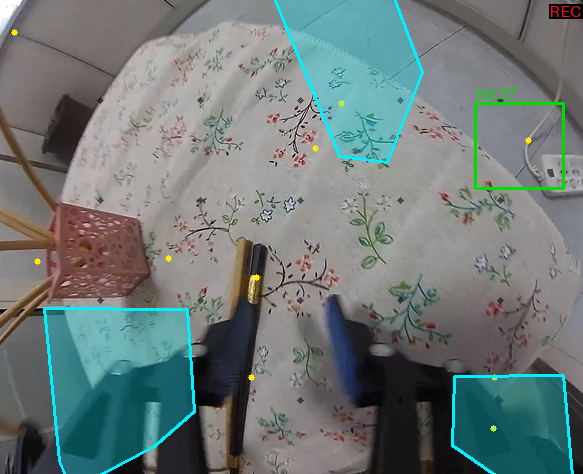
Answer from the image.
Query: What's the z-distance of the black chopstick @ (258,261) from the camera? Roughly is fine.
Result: 0.17 metres
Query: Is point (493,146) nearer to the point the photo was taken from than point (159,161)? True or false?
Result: False
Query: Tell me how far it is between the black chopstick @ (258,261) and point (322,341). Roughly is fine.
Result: 0.07 metres
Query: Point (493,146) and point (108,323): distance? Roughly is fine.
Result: 0.68 metres
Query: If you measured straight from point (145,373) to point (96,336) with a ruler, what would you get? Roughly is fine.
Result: 0.35 metres
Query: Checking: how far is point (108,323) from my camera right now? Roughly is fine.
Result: 0.26 metres
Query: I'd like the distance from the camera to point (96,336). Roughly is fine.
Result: 0.28 metres
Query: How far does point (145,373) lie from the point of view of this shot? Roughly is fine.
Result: 0.07 metres
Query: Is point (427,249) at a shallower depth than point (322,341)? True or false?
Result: True
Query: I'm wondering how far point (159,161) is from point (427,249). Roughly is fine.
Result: 0.26 metres
